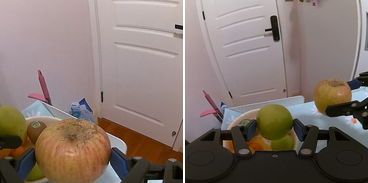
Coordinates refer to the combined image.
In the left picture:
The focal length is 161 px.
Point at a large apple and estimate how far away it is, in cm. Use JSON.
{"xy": [72, 152], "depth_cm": 11.1}
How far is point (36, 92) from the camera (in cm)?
102.0
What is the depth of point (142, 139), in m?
1.33
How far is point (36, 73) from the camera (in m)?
0.97
